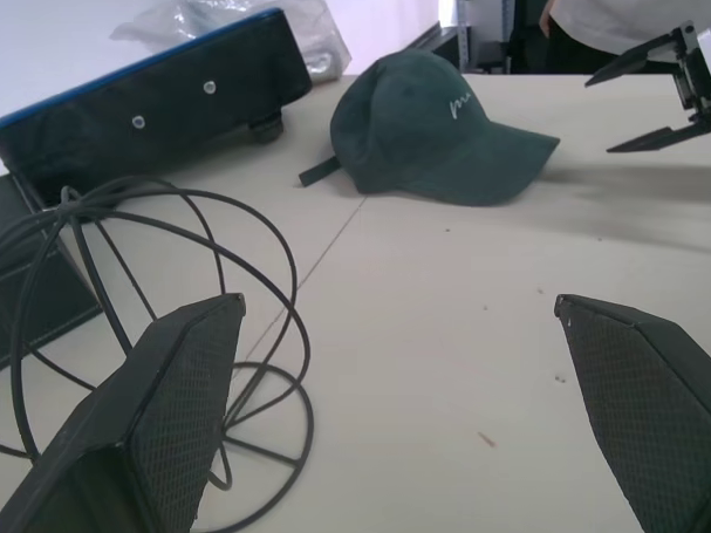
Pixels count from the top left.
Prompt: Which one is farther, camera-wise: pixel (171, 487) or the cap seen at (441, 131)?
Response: The cap seen at (441, 131).

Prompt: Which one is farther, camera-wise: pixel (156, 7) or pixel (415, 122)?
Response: Pixel (156, 7).

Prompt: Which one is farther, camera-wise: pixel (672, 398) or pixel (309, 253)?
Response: Pixel (309, 253).

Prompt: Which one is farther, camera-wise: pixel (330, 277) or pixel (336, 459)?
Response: Pixel (330, 277).

